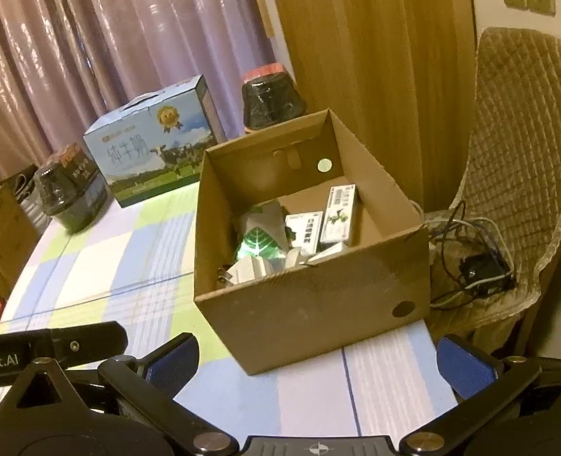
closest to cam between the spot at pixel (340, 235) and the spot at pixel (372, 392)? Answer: Looking at the spot at pixel (340, 235) and the spot at pixel (372, 392), the camera sits closer to the spot at pixel (372, 392).
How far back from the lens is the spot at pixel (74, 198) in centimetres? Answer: The spot at pixel (74, 198) has a depth from the camera of 73.8 cm.
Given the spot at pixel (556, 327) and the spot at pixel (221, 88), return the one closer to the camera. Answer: From the camera's viewpoint, the closer of the spot at pixel (556, 327) and the spot at pixel (221, 88) is the spot at pixel (556, 327).
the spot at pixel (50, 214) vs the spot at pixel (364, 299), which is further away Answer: Measured from the camera, the farther of the spot at pixel (50, 214) and the spot at pixel (364, 299) is the spot at pixel (50, 214).
